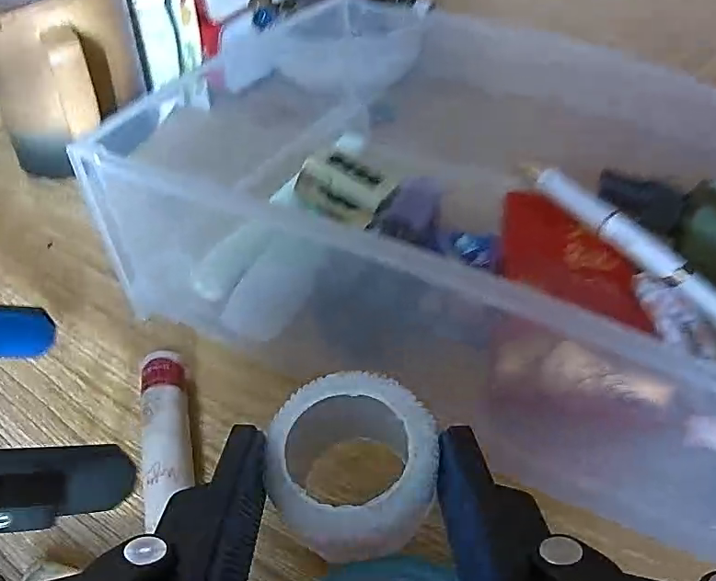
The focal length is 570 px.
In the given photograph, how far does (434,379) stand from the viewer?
0.466 ft

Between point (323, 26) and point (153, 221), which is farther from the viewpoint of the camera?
point (323, 26)

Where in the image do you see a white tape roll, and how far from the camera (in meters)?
[352, 476], 0.162 meters

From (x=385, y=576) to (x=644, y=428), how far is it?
69mm

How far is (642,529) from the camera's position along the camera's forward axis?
14.0 centimetres

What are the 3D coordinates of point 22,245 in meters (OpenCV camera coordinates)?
(-0.167, -0.023, 0.249)

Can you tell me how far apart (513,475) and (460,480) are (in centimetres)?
7.2

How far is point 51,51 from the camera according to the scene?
0.206 m

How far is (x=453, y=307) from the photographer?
0.385 feet

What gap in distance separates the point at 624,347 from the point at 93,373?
0.574 ft

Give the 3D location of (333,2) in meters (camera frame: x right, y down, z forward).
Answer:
(-0.011, -0.135, 0.243)

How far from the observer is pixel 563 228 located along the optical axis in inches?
8.83

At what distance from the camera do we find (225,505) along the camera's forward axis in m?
0.086

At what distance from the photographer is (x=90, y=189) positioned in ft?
0.539

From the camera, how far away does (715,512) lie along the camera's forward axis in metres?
0.118

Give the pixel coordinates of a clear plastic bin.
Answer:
[633, 429]

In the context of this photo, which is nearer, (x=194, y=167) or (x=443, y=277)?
(x=443, y=277)

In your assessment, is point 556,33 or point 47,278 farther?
point 556,33

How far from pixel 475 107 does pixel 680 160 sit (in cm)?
9.7
